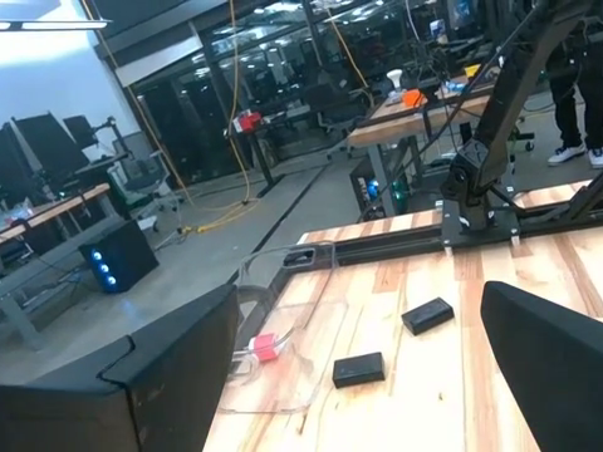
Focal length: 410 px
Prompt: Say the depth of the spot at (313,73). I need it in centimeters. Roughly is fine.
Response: About 464 centimeters from the camera.

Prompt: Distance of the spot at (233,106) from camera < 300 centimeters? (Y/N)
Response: N

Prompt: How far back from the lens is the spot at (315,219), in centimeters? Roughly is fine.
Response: Maybe 362 centimeters.

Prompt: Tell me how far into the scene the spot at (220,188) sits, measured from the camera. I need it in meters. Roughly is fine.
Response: About 5.43 meters from the camera.

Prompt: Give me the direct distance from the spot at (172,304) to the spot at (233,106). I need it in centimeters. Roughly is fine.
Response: My estimate is 272 centimeters.

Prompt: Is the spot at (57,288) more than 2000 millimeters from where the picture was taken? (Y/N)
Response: Y

